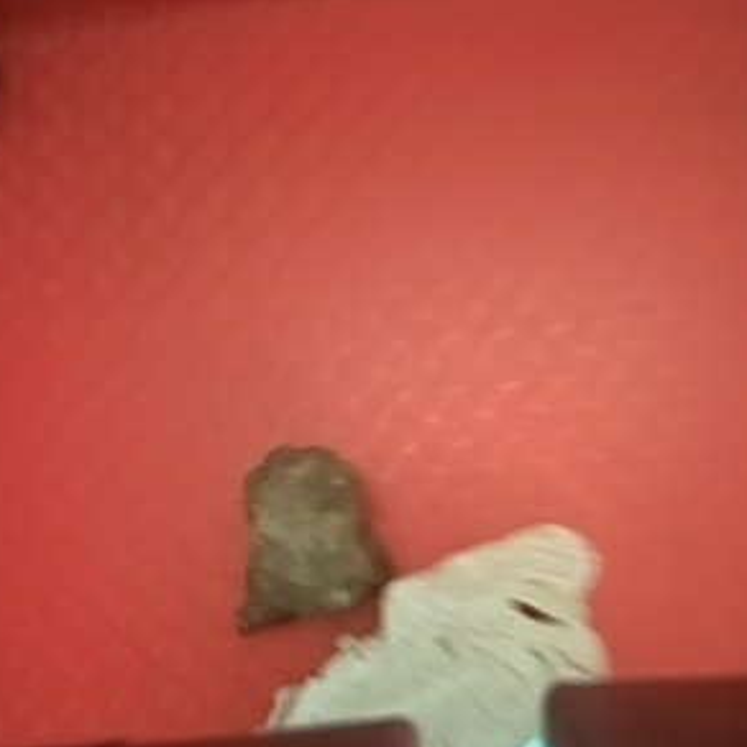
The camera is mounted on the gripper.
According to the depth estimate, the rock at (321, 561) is 0.16 m from the camera.
